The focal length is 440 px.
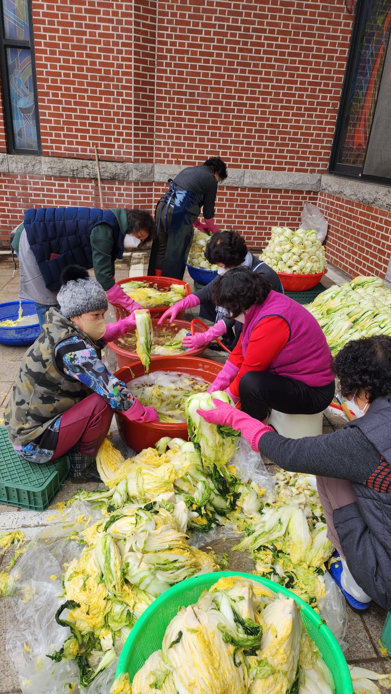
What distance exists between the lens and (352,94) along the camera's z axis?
8.09m

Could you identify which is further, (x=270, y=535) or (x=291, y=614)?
(x=270, y=535)

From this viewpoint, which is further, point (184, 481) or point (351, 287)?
point (351, 287)

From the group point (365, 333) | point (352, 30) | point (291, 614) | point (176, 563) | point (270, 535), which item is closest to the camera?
point (291, 614)

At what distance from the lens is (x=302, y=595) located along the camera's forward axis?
7.52 feet

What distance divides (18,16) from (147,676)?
947 cm

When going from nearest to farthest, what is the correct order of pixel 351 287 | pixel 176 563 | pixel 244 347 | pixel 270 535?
1. pixel 176 563
2. pixel 270 535
3. pixel 244 347
4. pixel 351 287

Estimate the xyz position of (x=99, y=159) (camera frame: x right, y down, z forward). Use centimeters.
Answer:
(-177, -348, 824)

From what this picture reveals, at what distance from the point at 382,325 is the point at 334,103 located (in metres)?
5.76

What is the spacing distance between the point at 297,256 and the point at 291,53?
446 cm

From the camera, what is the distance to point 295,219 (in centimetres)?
920

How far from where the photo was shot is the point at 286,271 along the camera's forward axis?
6188mm

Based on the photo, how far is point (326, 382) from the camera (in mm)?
3213

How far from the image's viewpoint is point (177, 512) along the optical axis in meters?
2.50

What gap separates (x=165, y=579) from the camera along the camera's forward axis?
212 cm

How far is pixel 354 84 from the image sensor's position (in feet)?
26.2

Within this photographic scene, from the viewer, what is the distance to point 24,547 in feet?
8.59

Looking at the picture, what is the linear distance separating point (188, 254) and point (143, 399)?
2.92 metres

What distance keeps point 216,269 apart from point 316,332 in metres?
3.35

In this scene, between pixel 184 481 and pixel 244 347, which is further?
pixel 244 347

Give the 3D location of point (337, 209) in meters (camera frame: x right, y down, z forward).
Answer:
(2.60, -2.51, 8.11)

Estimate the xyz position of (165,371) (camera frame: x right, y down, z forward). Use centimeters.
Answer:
(-27, 22, 393)

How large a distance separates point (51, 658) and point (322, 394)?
2244mm
